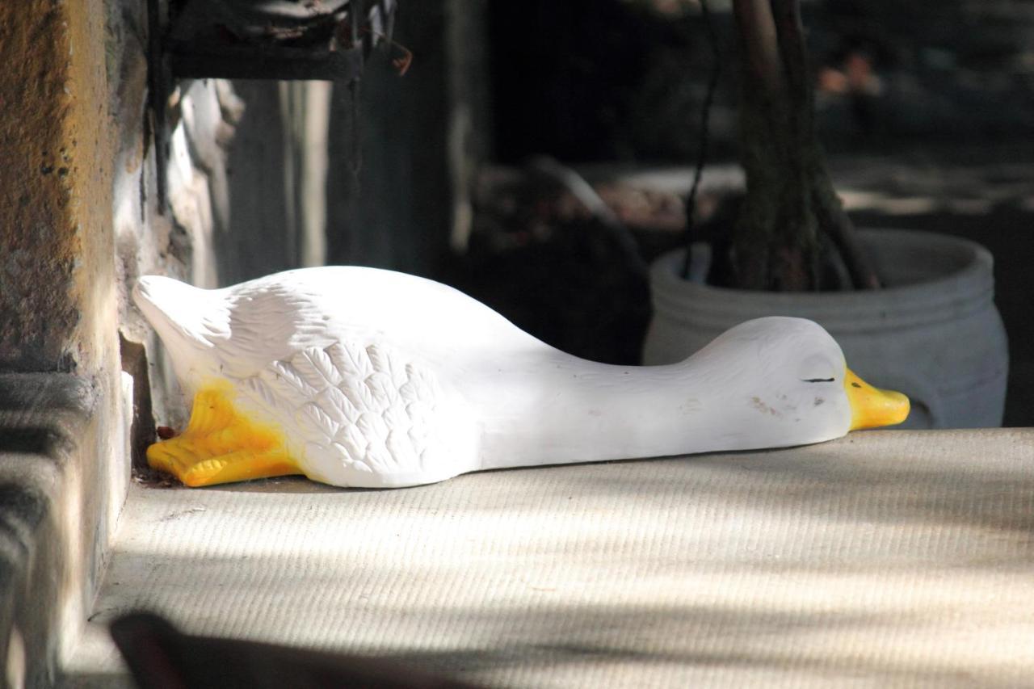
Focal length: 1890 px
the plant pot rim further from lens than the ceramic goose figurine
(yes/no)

yes

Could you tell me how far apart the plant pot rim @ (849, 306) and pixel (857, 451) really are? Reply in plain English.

The distance is about 237 mm.

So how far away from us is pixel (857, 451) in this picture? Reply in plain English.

It's roughly 1127 mm from the lens.

